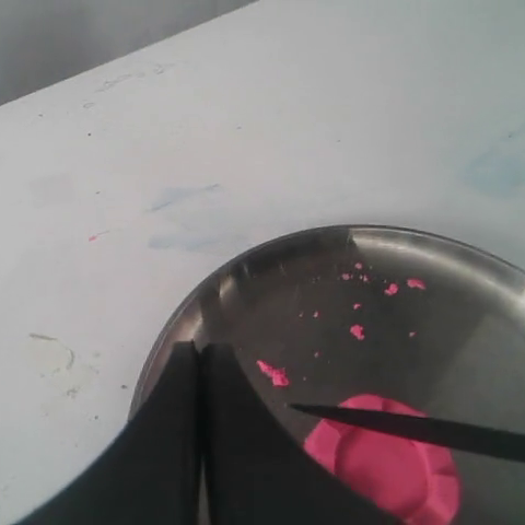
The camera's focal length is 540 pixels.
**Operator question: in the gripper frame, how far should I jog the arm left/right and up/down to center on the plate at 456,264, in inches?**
You'd move 6.0 in to the right and 2.1 in down.

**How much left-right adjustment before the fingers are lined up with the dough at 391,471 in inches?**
3.2 in to the right, roughly.

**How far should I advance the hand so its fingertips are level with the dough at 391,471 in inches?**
Close to 3.1 in.

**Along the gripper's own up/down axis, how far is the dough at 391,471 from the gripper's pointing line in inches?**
Moving 3.9 in down aligns it.

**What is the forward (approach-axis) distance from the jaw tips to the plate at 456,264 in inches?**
Around 7.6 in to go.

